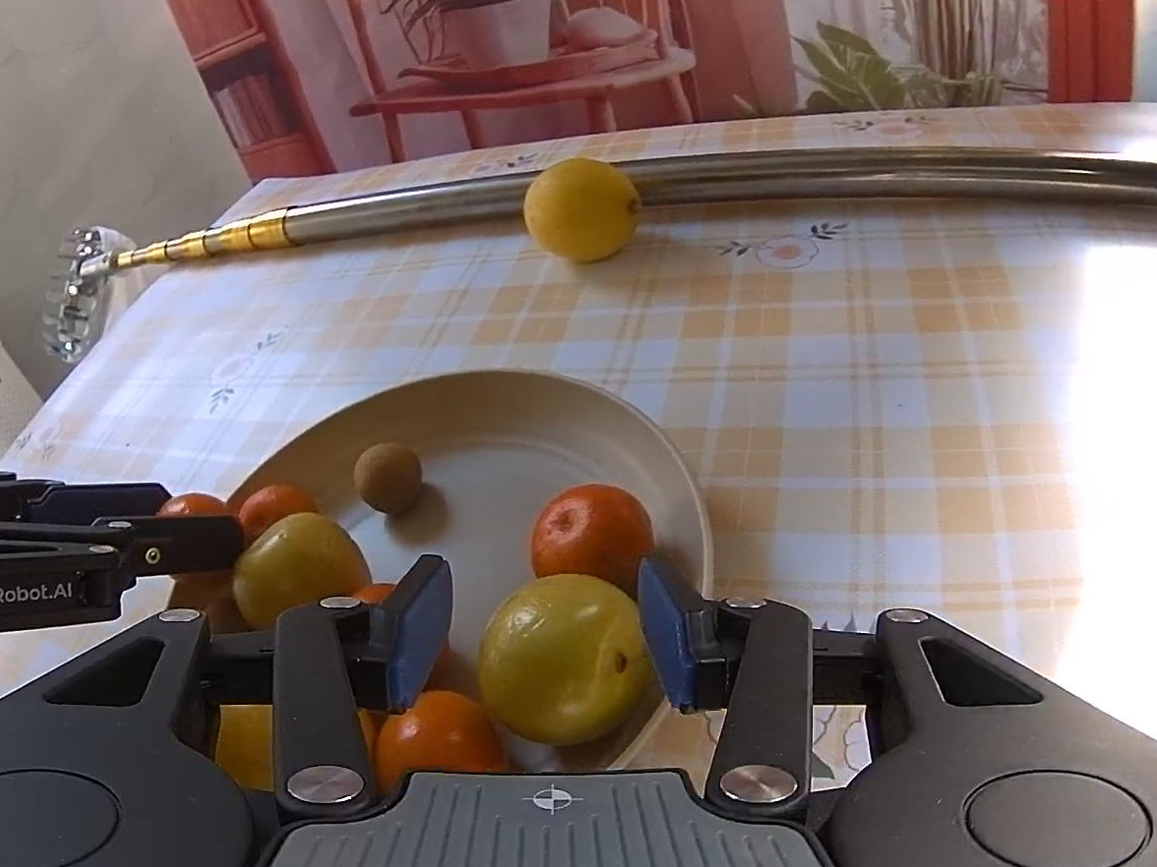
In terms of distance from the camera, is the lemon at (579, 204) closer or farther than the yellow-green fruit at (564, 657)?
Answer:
Farther.
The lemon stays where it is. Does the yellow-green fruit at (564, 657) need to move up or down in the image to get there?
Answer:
Up.
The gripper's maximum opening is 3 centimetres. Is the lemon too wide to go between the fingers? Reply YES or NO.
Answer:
YES.
